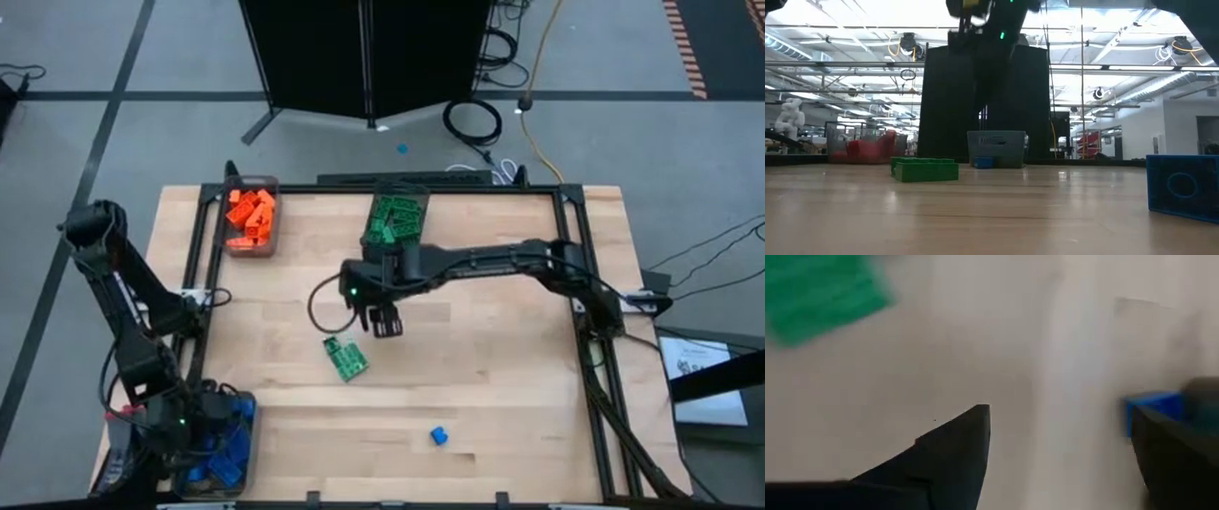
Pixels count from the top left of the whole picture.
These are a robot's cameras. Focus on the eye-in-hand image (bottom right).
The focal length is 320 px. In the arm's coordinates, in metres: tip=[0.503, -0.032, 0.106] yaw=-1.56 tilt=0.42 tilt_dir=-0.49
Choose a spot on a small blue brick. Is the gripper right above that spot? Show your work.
Small blue brick: at (1171, 405)
Going straight down, the gripper lands at: (1015, 391)
Offset right in the image ~ 0.109 m
Offset up in the image ~ -0.010 m
Image right, in the arm's axes = (cos(yaw), sin(yaw)) = (cos(-1.56), sin(-1.56)) = (0.011, -1.000)
Image up, in the arm's axes = (-sin(yaw), cos(yaw)) = (1.000, 0.011)
Move = offset right * image right + offset up * image up = 0.109 * (0.011, -1.000) + (-0.010) * (1.000, 0.011) = (-0.009, -0.109) m
New position = tip + move = (0.503, -0.032) + (-0.009, -0.109) = (0.494, -0.141) m
Length of the move = sqrt((-0.009)**2 + (-0.109)**2) = 0.109 m
Lined up (within 0.02 m)? 0.109 >= 0.02, so no
